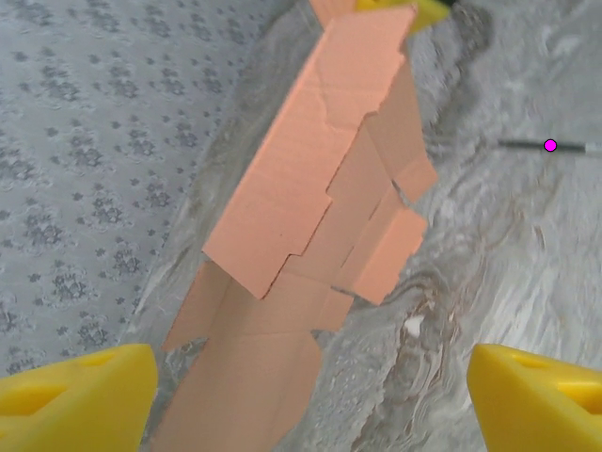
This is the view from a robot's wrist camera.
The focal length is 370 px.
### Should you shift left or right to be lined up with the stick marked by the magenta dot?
Right.

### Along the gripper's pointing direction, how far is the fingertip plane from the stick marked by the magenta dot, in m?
0.316 m.

